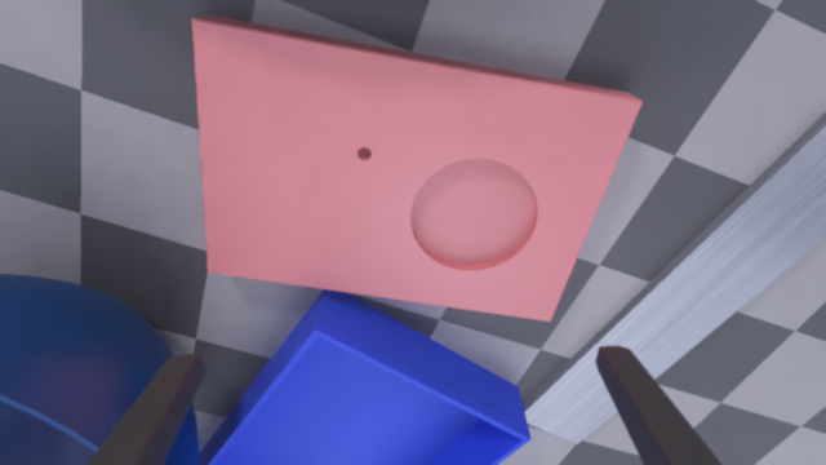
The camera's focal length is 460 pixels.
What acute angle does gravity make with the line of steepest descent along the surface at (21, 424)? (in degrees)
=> Roughly 39°
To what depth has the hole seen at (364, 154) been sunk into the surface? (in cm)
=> Roughly 0.3 centimetres
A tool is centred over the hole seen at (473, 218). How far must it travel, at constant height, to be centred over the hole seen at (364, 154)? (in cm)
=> Roughly 4.0 centimetres
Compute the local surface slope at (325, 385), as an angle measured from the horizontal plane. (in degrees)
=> Roughly 0°
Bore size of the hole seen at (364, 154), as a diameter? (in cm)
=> Roughly 0.4 centimetres
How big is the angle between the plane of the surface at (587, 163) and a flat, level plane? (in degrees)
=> Roughly 0°
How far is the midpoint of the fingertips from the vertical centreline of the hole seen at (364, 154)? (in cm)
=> Roughly 2.5 centimetres
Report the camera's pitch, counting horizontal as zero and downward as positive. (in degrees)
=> Roughly 60°
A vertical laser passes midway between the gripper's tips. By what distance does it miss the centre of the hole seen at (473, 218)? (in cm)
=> Roughly 2.1 centimetres
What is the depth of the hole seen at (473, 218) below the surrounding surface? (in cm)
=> Roughly 0.4 centimetres
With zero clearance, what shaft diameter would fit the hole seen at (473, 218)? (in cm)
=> Roughly 4.0 centimetres
